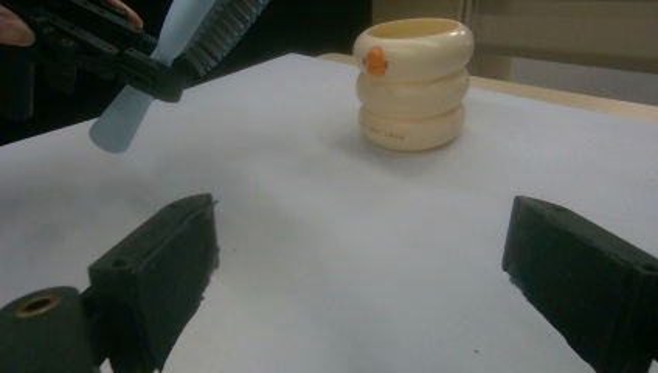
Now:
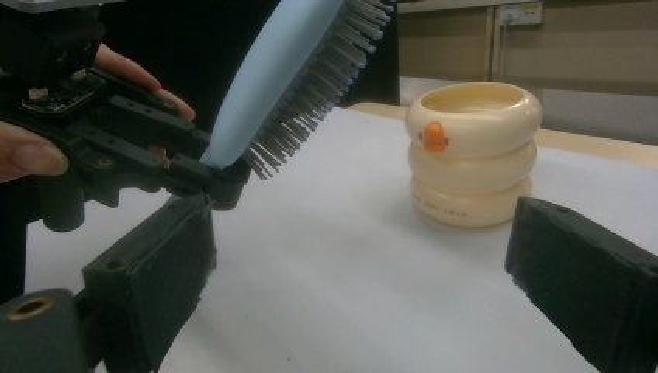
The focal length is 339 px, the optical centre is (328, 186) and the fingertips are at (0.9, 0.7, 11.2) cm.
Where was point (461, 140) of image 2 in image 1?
[399, 64]
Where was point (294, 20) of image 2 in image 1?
out of view
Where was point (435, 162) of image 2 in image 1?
[377, 88]
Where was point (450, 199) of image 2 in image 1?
[390, 124]
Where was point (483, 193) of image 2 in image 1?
[419, 117]
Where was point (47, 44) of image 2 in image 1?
out of view
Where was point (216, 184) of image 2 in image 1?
[163, 76]
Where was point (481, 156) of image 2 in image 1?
[418, 80]
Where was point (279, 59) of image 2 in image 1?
out of view
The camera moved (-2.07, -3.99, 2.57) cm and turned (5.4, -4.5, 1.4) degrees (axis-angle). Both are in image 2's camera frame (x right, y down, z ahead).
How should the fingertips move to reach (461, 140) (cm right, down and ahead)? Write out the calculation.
Same point in image 1: (399, 64)
Lens distortion: small
Corrected for the turn = (399, 64) rotated by (-5.4, 4.5, -1.4) degrees = (422, 95)
Parallax in y = 95 − 140 = -45 px
Pixels from centre = 95 − 186 = -91 px
Depth = (focal length × move down − pixels from centre × move ahead) ÷ parallax = (339 × (-3.99) − (-91) × 2.57) ÷ (-45) = (-1352.61 − (-233.87)) ÷ (-45) = -1118.74 ÷ (-45) = 24.9 cm
Right of the camera = (x − centre x) × depth ÷ focal length = (461 − 328) × 24.9 ÷ 339 = 9.8 cm
Down from the camera = (y − centre y) × depth ÷ focal length = (140 − 186) × 24.9 ÷ 339 = -3.4 cm
From the fingertips = (right, down, depth) − fingertips = (9.8, -3.4, 24.9) − (0.9, 0.7, 11.2) = (8.9, -4.1, 13.7) cm
Would closing now pinch that exact spot? no
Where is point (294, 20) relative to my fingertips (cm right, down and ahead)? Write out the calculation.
Same point in image 1: out of view, so can't triangulate
Estimated depth ≈ 13.2 cm
Right of the camera = (x − centre x) × depth ÷ focal length = (294 − 328) × 13.2 ÷ 339 = -1.3 cm
Down from the camera = (y − centre y) × depth ÷ focal length = (20 − 186) × 13.2 ÷ 339 = -6.5 cm
From the fingertips = (right, down, depth) − fingertips = (-1.3, -6.5, 13.2) − (0.9, 0.7, 11.2) = (-2.2, -7.2, 2.0) cm
Would closing now pinch that exact spot? no
